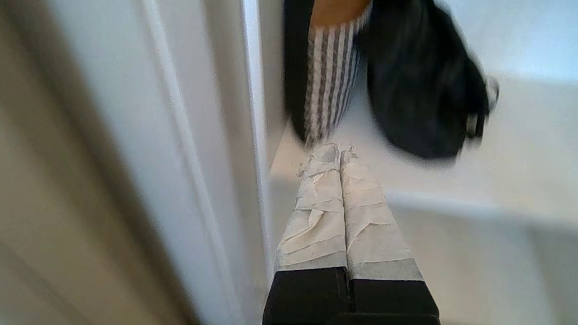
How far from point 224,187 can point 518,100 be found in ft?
2.406

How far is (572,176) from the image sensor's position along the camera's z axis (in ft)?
1.926

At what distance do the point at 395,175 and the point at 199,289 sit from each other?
17.17 inches

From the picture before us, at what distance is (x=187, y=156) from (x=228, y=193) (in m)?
0.076

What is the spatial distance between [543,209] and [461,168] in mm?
143

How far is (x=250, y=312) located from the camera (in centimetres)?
72.4

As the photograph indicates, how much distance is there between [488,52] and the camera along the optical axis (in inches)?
31.58

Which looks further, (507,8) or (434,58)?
(507,8)

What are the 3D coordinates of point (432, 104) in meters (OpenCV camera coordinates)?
(0.238, -0.096, 0.545)

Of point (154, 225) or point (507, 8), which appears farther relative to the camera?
point (507, 8)

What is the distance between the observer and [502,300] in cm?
87.3

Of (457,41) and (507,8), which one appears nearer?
(457,41)

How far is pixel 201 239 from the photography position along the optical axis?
52.7cm

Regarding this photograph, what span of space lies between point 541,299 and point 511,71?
0.627 m

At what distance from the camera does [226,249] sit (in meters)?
0.552

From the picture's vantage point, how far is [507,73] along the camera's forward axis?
0.829 meters

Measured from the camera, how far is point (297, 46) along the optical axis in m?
0.527

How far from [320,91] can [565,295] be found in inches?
35.49

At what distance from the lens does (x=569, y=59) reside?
0.773 metres

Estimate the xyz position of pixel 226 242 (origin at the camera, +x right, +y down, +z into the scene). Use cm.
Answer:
(-10.0, 12.8, 53.8)

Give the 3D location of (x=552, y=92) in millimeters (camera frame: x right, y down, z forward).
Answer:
(656, -176, 803)
